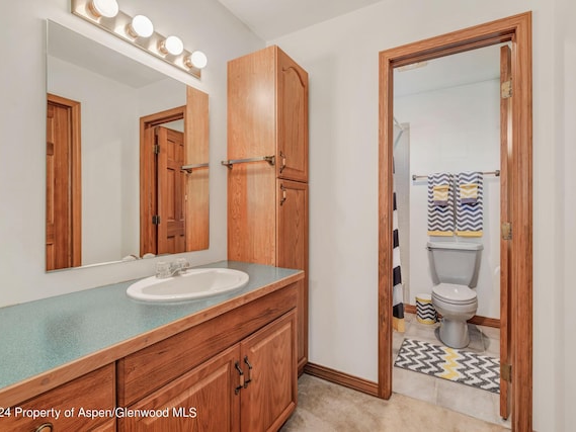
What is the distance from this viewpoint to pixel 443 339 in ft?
8.03

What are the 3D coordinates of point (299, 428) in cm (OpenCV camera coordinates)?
(6, 117, 152)

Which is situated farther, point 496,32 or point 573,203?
point 496,32

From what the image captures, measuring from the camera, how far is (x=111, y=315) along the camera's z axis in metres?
0.89

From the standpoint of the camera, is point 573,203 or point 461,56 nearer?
point 573,203

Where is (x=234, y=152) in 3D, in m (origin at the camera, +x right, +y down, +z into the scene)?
(-0.35, -0.42, 1.82)

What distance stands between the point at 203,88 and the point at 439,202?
247 cm

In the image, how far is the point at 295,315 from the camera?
1496 mm

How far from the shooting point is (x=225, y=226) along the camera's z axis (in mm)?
1861

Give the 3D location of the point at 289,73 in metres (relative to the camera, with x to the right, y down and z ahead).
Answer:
(0.01, -0.91, 1.76)

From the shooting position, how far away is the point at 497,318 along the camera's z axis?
2.66m

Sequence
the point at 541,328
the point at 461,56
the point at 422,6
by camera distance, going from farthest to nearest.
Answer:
the point at 461,56 > the point at 422,6 > the point at 541,328

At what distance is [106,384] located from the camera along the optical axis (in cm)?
70

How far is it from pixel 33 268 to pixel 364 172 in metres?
1.70

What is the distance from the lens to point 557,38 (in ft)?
4.23

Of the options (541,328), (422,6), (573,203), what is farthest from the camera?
(422,6)

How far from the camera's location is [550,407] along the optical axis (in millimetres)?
1349

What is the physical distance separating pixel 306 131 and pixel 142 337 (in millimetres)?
1617

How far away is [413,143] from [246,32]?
6.72ft

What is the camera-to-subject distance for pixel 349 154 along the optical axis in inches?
73.5

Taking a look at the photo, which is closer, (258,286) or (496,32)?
(258,286)

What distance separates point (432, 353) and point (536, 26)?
2.31 meters

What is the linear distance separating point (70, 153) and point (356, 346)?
1.89 m
